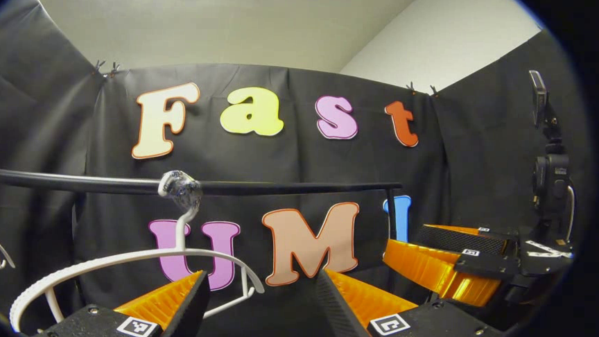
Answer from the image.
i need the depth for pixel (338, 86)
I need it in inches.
37.4

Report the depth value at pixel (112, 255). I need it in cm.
47.9

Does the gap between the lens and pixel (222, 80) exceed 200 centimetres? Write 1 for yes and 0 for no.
0

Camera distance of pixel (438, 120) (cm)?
112.6

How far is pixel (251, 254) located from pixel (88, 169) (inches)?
27.0

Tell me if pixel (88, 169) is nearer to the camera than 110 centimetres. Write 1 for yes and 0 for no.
1

